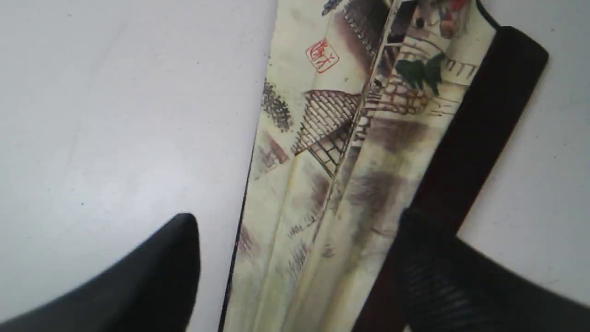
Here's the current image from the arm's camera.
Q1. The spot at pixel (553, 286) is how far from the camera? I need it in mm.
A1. 189 millimeters

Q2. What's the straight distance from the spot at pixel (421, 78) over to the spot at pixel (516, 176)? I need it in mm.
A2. 70 millimeters

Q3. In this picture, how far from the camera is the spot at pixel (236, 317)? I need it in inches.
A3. 7.0 inches

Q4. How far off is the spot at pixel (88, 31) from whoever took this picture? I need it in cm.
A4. 20.9 centimeters

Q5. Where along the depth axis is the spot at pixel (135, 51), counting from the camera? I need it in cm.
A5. 20.6 centimeters

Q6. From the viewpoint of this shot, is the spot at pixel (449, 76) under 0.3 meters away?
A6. yes

